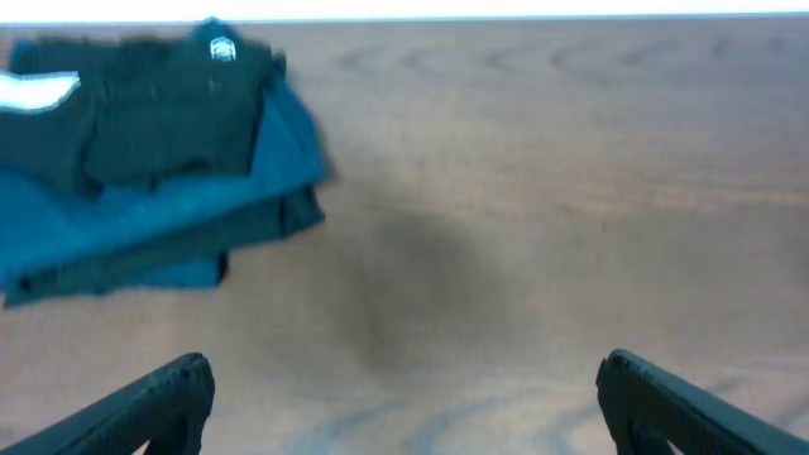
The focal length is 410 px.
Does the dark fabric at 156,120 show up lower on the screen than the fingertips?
No.
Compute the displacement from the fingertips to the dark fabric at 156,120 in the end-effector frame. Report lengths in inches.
8.0 inches to the left / 0.2 inches up / 10.3 inches forward.
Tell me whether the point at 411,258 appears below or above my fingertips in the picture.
Above.
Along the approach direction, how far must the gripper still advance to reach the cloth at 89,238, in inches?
About 8.5 inches.
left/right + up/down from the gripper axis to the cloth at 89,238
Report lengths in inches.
10.0 inches to the left / 3.1 inches down.
